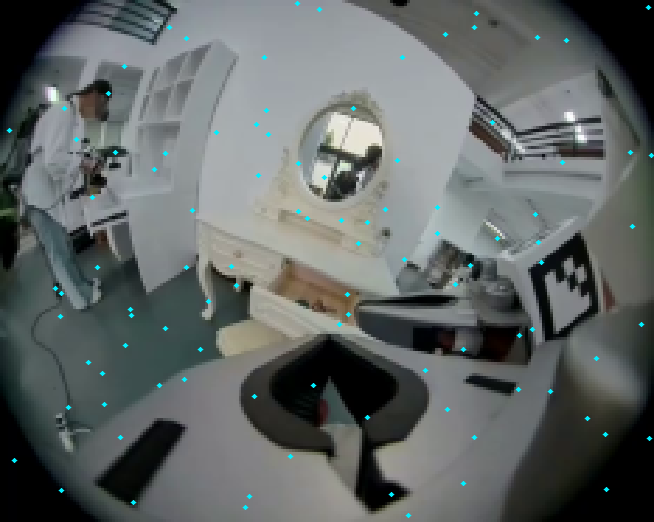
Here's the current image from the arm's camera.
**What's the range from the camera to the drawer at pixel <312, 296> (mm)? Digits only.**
614

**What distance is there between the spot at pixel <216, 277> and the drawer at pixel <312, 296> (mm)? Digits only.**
1167

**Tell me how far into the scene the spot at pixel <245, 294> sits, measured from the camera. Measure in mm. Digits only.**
1244

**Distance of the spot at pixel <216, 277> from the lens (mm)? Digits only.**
1253

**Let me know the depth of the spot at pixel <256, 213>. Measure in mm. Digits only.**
827

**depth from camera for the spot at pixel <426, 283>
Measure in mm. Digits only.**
3281

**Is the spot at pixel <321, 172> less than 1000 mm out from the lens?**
yes

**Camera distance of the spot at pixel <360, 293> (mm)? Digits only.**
634

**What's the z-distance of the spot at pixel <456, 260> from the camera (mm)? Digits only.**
3329

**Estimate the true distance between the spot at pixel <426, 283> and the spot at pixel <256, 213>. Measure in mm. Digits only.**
3812

